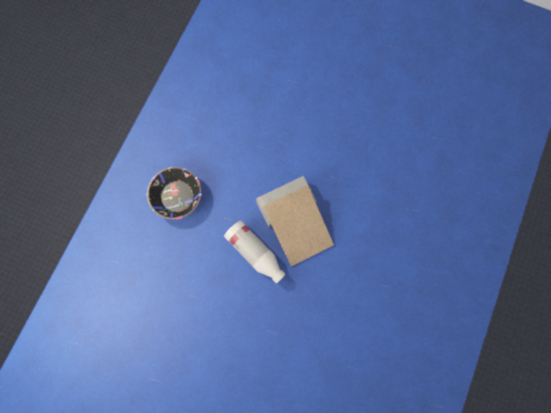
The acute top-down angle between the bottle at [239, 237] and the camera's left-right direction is 46°.
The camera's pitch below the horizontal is 77°.
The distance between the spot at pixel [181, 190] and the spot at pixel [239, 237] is 20.1cm.
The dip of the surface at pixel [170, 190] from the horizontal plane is 1°.
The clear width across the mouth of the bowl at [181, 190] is 12.1cm.
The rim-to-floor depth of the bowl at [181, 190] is 3.6cm.
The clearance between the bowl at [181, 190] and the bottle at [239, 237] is 9.5cm.
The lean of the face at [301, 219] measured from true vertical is 67°.
